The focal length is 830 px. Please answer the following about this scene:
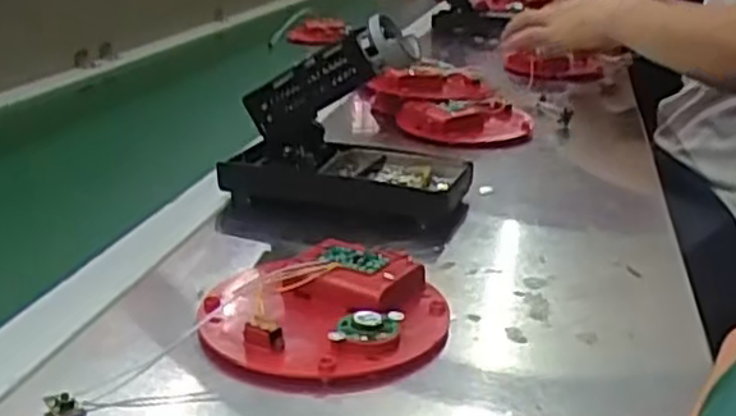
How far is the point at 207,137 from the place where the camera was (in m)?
1.37

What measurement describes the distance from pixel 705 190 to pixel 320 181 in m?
0.57

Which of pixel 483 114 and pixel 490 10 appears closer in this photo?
pixel 483 114

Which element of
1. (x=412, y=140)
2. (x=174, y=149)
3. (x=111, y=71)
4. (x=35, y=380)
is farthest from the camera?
(x=174, y=149)

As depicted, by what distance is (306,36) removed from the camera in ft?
4.33

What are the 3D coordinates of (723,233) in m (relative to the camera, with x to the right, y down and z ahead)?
(0.372, 0.027, 0.873)

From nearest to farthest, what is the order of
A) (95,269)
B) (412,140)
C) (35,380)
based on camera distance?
(35,380), (95,269), (412,140)

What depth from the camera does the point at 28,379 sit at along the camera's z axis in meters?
0.37

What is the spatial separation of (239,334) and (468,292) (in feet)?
0.42

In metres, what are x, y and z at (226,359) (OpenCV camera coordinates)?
(-0.063, 0.067, 0.372)

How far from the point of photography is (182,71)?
3.912 ft

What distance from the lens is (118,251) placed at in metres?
0.51

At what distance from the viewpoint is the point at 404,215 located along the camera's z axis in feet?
1.79

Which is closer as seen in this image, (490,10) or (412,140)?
(412,140)

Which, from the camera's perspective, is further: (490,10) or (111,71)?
(490,10)

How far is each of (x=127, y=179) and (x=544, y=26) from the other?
0.74m

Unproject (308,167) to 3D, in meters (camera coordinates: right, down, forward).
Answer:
(-0.042, -0.029, 0.588)

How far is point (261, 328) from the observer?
1.248 ft

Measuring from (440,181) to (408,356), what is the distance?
0.23 m

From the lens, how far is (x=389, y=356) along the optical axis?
1.223 ft

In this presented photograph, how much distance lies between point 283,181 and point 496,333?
8.32 inches

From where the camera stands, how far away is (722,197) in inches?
36.66

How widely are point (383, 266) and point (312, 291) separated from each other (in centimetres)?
3.8
